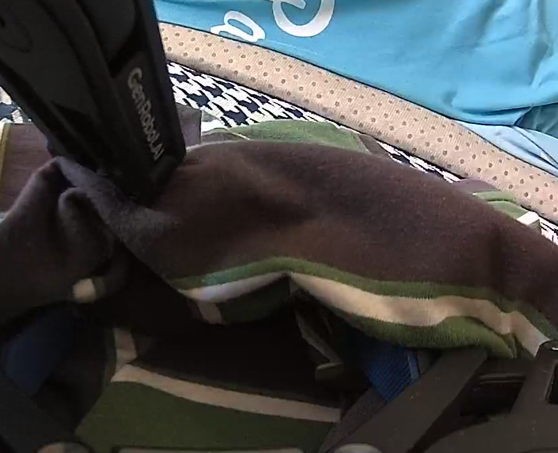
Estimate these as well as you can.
**Question:** What is the depth value of the point at (189, 52)? [mm] Reply in plain English.
**Answer:** The depth at the point at (189, 52) is 329 millimetres.

**Question:** Estimate how far from the lens the point at (379, 60) is. [mm] Reply in plain English.
**Answer:** The point at (379, 60) is at a depth of 334 millimetres.

**Question:** what depth is the point at (430, 120) at
[mm] Reply in plain English.
**Answer:** The point at (430, 120) appears at a camera distance of 323 millimetres.

**Question:** Tell me the distance from the viewpoint to the point at (359, 118). [mm] Reply in plain English.
**Answer:** The camera is separated from the point at (359, 118) by 321 millimetres.

**Question:** The point at (189, 52) to the point at (428, 134), how far? [mm] Reply in plain English.
**Answer:** The distance from the point at (189, 52) to the point at (428, 134) is 173 millimetres.

**Question:** Estimate the real-world distance between the point at (430, 120) and the point at (379, 60). [mm] Reply in plain English.
**Answer:** The estimated distance from the point at (379, 60) to the point at (430, 120) is 56 millimetres.

**Question:** I'd like the distance from the camera to the point at (394, 52). [mm] Reply in plain English.
**Answer:** The picture puts the point at (394, 52) at a depth of 332 millimetres.

